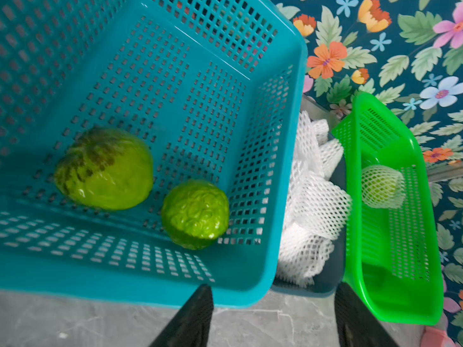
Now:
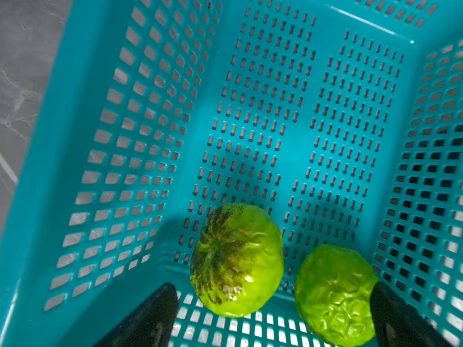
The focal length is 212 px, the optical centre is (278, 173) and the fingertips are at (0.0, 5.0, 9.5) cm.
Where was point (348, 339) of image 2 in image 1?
[201, 225]
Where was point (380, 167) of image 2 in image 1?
[233, 145]
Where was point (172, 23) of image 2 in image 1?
[70, 2]
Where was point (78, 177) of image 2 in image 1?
out of view
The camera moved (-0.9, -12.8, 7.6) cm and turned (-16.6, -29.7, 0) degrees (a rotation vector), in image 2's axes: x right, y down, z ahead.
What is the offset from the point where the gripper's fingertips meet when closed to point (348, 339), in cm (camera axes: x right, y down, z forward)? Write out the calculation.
In image 1: (201, 225)
Lens distortion: small
Corrected for the turn = (201, 225) rotated by (16.6, 29.7, 0) degrees = (316, 160)
Shift in y = 160 - 339 = -179 px
Pixels from centre = 160 - 173 = -13 px
Depth = (focal length · move down - pixels from centre · move ahead) / shift = (212 · (-12.8) - (-13) · 7.6) / (-179) = (-2713.6 - (-98.8)) / (-179) = -2614.8 / (-179) = 14.6 cm
Right of the camera ≈ 4.9 cm
Down from the camera ≈ 10.7 cm
From the fingertips = (right, down, depth) - fingertips = (4.9, 10.7, 14.6) - (0.0, 5.0, 9.5) = (4.9, 5.7, 5.1) cm
Would the fingertips close on that exact spot? no
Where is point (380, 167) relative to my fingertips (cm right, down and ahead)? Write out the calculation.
In image 1: (233, 145)
Lens distortion: small
Corrected for the turn = (233, 145) rotated by (16.6, 29.7, 0) degrees = (348, 75)
Shift in y = 75 - 167 = -92 px
Pixels from centre = 75 - 173 = -98 px
Depth = (focal length · move down - pixels from centre · move ahead) / shift = (212 · (-12.8) - (-98) · 7.6) / (-92) = (-2713.6 - (-744.8)) / (-92) = -1968.8 / (-92) = 21.4 cm
Right of the camera ≈ 10.4 cm
Down from the camera ≈ -0.6 cm
From the fingertips = (right, down, depth) - fingertips = (10.4, -0.6, 21.4) - (0.0, 5.0, 9.5) = (10.4, -5.6, 11.9) cm
Would the fingertips close on that exact spot? no
